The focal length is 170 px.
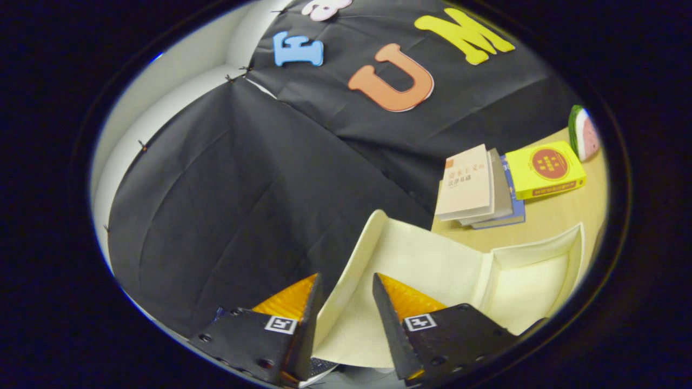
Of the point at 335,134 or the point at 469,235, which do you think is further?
the point at 335,134

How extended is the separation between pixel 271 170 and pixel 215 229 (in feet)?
1.457

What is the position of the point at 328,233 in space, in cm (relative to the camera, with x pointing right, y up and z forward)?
(-11.0, -20.0, 82.5)

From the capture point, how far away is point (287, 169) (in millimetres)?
837

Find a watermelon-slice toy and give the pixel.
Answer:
(584, 132)

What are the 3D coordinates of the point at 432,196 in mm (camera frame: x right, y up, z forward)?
(467, 8, 923)

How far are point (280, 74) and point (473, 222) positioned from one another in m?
1.323

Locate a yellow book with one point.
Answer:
[546,170]

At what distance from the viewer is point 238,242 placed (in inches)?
25.47

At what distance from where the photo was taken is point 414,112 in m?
0.638

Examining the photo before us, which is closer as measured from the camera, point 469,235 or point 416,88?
point 469,235

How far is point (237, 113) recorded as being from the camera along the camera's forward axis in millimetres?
810

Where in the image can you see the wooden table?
(552, 216)

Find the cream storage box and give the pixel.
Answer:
(540,281)

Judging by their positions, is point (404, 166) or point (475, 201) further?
point (404, 166)

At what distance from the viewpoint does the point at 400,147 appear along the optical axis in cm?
80.4

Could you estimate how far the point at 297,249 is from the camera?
765 mm

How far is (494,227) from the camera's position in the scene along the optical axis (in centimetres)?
36.8

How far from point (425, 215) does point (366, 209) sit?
1.275 ft

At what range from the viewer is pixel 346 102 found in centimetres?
76.5

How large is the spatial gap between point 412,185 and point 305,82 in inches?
36.52
